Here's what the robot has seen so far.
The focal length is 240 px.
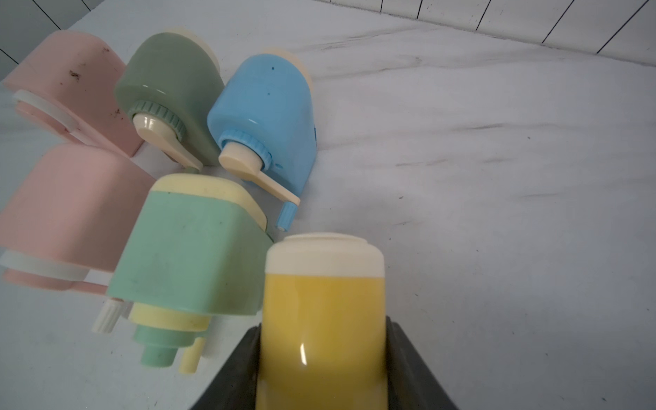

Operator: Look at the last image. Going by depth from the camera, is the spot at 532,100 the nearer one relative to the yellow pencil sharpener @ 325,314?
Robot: no
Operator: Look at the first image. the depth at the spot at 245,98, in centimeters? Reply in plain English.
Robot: Close to 13.7 cm.
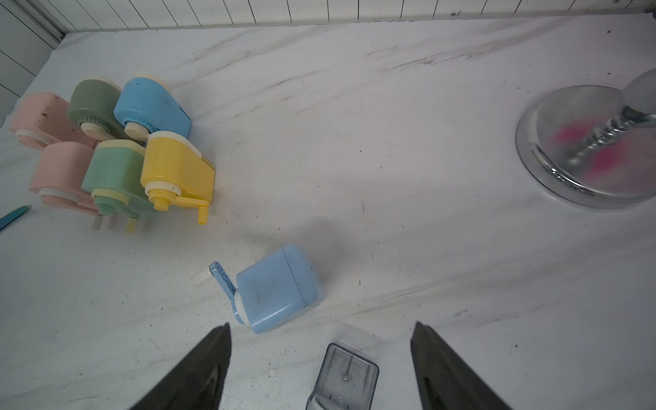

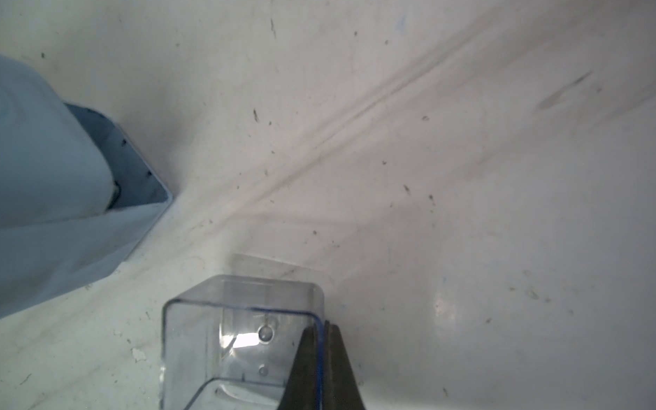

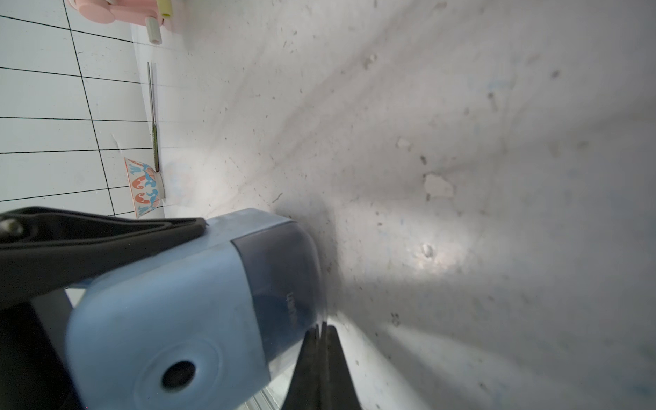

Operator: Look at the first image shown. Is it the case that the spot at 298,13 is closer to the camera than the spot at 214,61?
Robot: no
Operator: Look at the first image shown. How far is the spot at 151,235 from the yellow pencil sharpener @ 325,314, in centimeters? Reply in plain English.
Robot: It comes to 9.2 cm.
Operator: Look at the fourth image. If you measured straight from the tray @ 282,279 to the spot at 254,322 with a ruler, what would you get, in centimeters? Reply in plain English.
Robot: They're about 1.6 cm apart.
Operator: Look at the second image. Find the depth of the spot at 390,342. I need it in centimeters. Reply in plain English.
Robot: 24.8 cm from the camera.
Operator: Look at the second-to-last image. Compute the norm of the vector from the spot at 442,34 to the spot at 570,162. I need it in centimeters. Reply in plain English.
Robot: Best guess: 5.9 cm.
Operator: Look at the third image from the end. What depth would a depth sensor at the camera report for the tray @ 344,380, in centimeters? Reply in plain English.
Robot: 23.9 cm, roughly.
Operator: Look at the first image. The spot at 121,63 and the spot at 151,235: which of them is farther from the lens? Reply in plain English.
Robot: The spot at 121,63 is the more distant one.
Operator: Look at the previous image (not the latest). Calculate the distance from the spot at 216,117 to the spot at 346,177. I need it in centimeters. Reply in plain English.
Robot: Estimated: 6.0 cm.
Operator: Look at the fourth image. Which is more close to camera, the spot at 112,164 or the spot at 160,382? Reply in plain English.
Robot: The closer one is the spot at 160,382.
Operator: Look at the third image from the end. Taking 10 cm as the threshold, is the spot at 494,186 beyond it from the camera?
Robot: yes
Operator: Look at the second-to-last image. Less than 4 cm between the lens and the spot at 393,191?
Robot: no
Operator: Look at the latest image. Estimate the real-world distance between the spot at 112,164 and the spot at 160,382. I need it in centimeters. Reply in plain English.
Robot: Best guess: 65.7 cm.
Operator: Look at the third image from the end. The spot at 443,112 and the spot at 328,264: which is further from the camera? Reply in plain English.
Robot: The spot at 443,112 is the farther one.
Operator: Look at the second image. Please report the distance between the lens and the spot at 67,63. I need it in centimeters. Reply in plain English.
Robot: Roughly 49.3 cm.
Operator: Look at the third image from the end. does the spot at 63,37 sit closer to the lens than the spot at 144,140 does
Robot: no
